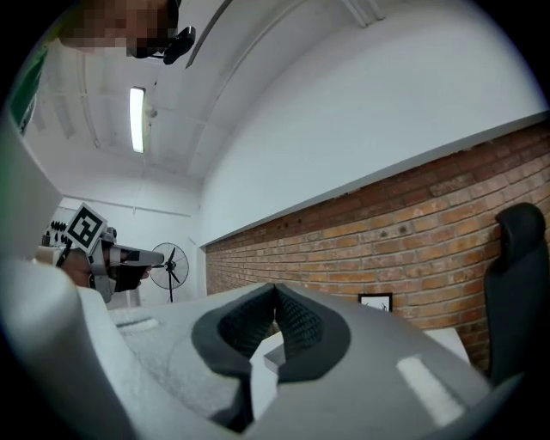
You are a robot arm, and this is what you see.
> Looking at this photo, what's the depth of pixel (x=257, y=246)?
Its depth is about 115.5 cm.
> So how far away from us is pixel (x=238, y=160) in this picture?
I'd estimate 142.9 cm.
> What's the camera depth reading for pixel (x=271, y=126)?
Roughly 99.7 cm.
> Which one is closer up, pixel (x=221, y=161) or pixel (x=268, y=124)?
Pixel (x=268, y=124) is closest.
> whether pixel (x=253, y=205) is farther from the viewer than pixel (x=303, y=250)
Yes
